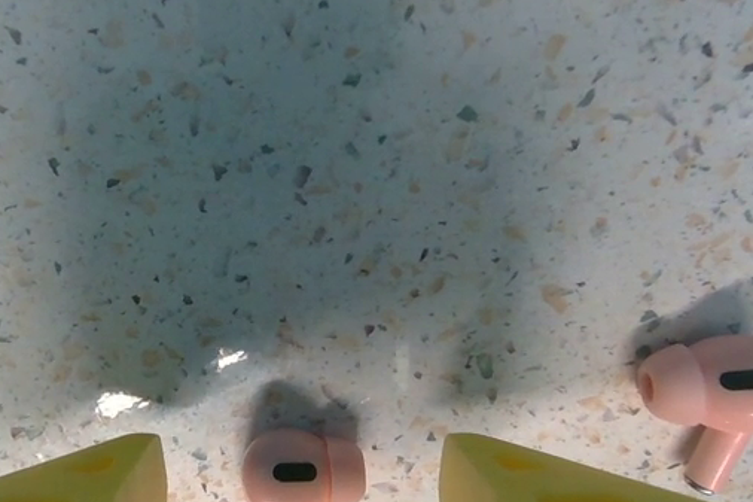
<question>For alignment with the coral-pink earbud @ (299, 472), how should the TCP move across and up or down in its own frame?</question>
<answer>0.0 cm to the left and 0.3 cm down.</answer>
